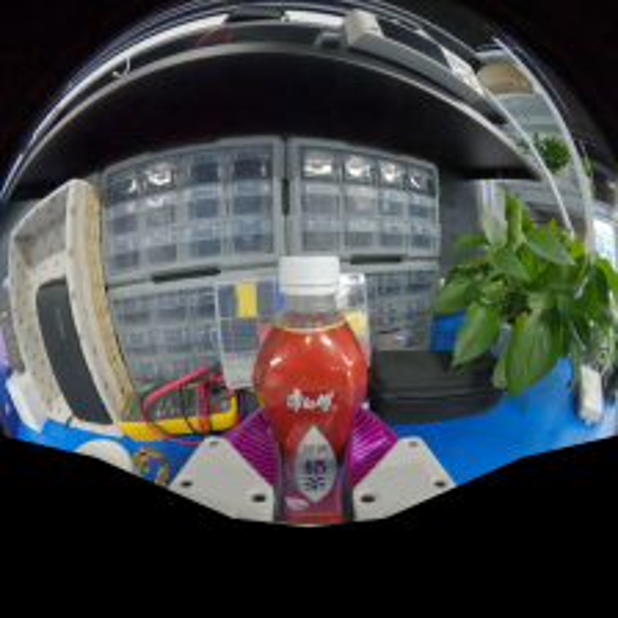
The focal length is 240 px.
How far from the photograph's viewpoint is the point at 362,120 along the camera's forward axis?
30.6 cm

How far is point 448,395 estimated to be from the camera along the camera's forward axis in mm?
246

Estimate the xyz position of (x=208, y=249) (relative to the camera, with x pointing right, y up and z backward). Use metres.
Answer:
(-0.135, 0.077, -0.292)

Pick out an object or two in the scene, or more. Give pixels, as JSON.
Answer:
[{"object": "blue table", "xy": [511, 429]}]

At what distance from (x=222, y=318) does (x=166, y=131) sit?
33.9 centimetres

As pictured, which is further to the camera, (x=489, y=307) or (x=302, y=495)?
(x=489, y=307)

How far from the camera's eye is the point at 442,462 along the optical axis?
0.203 meters

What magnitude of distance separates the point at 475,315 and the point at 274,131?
442mm

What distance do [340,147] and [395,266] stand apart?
208 millimetres

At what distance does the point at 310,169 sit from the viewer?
296mm

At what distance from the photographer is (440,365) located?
286mm

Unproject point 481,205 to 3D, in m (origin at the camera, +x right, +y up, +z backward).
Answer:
(0.578, 0.345, -0.602)

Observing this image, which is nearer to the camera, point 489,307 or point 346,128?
point 489,307

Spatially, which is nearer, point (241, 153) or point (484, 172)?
point (241, 153)

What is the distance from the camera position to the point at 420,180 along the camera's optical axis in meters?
0.344

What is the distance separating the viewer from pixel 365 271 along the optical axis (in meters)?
0.359

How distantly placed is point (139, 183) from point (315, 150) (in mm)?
256

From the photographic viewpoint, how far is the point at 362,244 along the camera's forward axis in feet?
1.144
